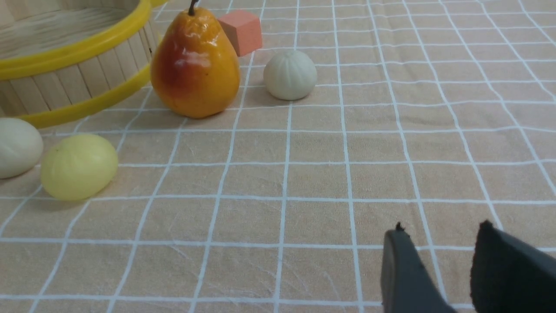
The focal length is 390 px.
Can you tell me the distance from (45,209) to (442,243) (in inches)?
10.89

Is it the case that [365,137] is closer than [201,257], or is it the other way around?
[201,257]

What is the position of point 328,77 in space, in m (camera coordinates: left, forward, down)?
(-0.043, 0.404, -0.088)

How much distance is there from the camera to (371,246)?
0.25m

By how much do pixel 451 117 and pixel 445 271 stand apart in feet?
0.52

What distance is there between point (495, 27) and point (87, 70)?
44.0 centimetres

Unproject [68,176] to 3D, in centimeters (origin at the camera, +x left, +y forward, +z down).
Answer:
(15.0, 27.3, 0.9)

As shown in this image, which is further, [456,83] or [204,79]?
[456,83]

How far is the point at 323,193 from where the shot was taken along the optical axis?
287mm

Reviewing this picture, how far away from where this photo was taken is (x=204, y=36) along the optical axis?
314 mm

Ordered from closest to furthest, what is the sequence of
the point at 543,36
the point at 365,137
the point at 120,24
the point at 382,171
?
the point at 382,171, the point at 365,137, the point at 120,24, the point at 543,36

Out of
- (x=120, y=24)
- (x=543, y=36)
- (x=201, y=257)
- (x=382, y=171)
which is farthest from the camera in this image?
(x=543, y=36)

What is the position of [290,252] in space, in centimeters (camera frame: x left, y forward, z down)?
(-0.3, 25.0, 5.7)

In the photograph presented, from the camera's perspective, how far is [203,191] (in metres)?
0.29

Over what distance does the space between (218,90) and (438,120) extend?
19.1 cm

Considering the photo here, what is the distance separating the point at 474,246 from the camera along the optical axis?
0.25m

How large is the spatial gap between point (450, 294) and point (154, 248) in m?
0.18

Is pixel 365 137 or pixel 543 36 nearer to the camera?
pixel 365 137

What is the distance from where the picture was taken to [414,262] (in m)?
0.09

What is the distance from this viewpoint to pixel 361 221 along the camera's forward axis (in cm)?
26.5

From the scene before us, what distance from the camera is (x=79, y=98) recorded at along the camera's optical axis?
36.2 cm

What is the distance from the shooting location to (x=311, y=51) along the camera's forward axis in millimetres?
448
